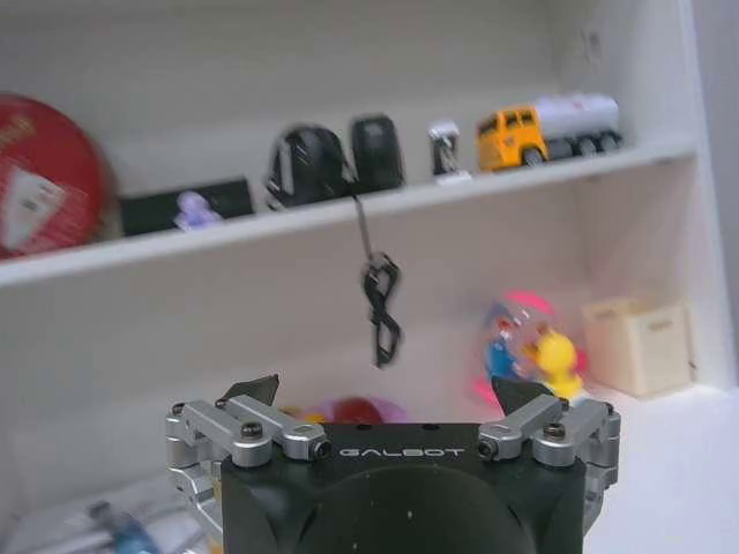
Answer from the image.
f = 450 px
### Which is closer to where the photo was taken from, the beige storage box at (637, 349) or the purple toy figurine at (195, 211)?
the purple toy figurine

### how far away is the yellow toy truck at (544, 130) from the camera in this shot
around 0.605 meters

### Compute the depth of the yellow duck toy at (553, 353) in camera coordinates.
around 0.618 meters

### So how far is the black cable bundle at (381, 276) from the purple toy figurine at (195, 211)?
around 0.217 meters

